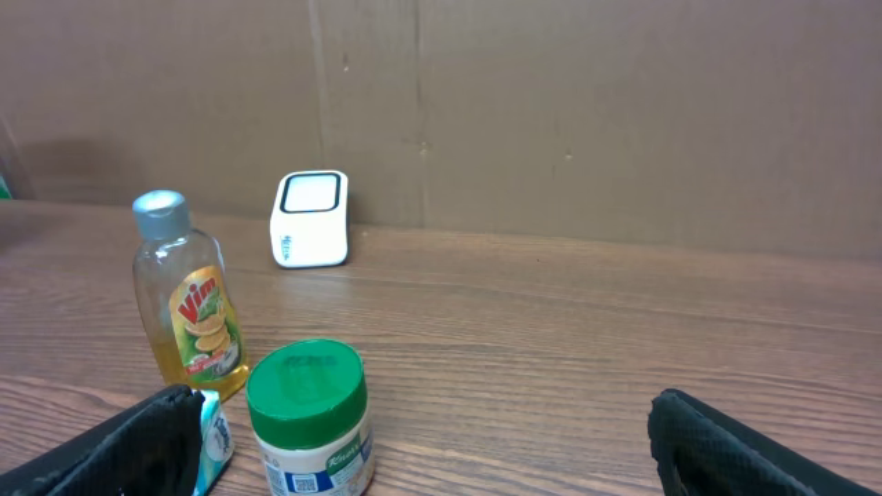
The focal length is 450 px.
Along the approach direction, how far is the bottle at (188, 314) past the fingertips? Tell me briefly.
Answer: 18.8 cm forward.
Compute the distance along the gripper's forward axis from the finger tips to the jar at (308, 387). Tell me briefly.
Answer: 11.9 cm ahead.
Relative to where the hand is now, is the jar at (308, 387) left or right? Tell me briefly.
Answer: The jar at (308, 387)? left.
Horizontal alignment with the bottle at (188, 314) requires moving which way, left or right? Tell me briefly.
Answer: Easy: left.
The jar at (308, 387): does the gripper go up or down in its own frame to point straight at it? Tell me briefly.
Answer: It's down in the gripper's frame.
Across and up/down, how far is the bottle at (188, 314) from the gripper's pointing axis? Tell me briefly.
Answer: You'd move 17.4 cm left and 10.0 cm down.
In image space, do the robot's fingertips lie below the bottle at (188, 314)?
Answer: Yes.
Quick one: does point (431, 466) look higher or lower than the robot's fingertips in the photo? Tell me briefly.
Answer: In the photo, point (431, 466) appears lower than the robot's fingertips.
